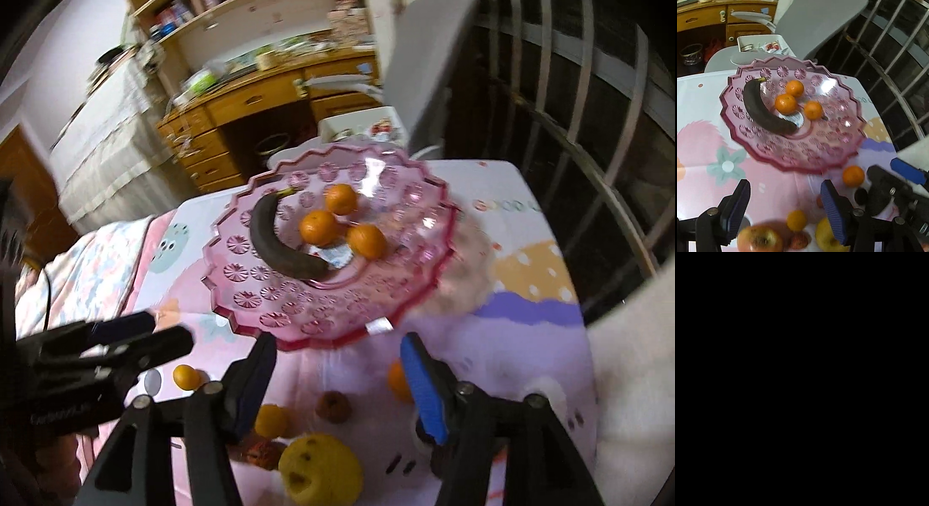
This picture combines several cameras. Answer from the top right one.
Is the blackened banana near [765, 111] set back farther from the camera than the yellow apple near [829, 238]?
yes
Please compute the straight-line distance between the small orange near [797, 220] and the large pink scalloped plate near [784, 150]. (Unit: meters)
0.115 meters
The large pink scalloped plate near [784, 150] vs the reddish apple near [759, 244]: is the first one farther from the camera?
yes
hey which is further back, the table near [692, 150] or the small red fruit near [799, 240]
the table
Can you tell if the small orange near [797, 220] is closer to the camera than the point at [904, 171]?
no
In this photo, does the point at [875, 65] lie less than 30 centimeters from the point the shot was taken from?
no
